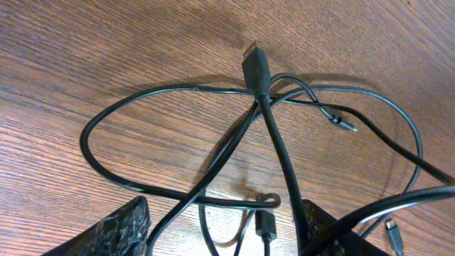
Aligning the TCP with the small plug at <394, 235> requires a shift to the right.
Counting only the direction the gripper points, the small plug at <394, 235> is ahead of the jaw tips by nine centimetres.
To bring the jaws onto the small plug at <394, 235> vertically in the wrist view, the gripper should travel thirteen centimetres down.
